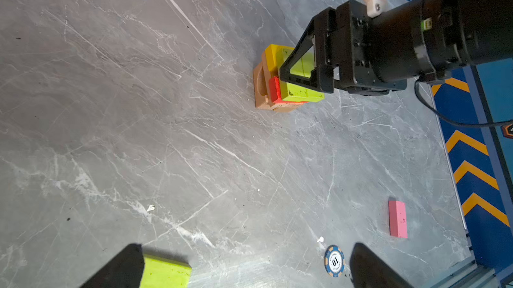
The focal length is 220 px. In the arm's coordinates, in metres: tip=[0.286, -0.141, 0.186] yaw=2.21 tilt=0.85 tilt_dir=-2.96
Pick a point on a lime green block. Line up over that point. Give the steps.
Lime green block: pixel (165, 277)
Where the gripper would land: (175, 220)
Gap right in the image ≈ -0.007 m
Gap up in the image ≈ -0.048 m
Image right, in the arm's axes = (cos(yaw), sin(yaw)) = (cos(2.21), sin(2.21)) = (-0.597, 0.803)
Image up, in the arm's axes = (-sin(yaw), cos(yaw)) = (-0.803, -0.597)
Move = gap right · image right + gap up · image up = -0.007 · (-0.597, 0.803) + (-0.048) · (-0.803, -0.597) = (0.043, 0.023) m
New position = tip + move = (0.286, -0.141) + (0.043, 0.023) = (0.329, -0.118) m
Distance to move = √(0.043² + 0.023²) = 0.049 m
Lined up before the move (within 0.02 m)? 0.049 ≥ 0.02, so no
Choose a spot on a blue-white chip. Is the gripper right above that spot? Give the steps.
Blue-white chip: pixel (334, 257)
Where the gripper would land: (175, 220)
Gap right in the image ≈ 0.240 m
Gap up in the image ≈ -0.060 m
Image right, in the arm's axes = (cos(yaw), sin(yaw)) = (cos(2.21), sin(2.21)) = (-0.597, 0.803)
Image up, in the arm's axes = (-sin(yaw), cos(yaw)) = (-0.803, -0.597)
Move = gap right · image right + gap up · image up = 0.240 · (-0.597, 0.803) + (-0.060) · (-0.803, -0.597) = (-0.095, 0.229) m
New position = tip + move = (0.286, -0.141) + (-0.095, 0.229) = (0.191, 0.088) m
Distance to move = √((-0.095)² + 0.229²) = 0.248 m
Lined up (within 0.02 m)? 0.248 ≥ 0.02, so no
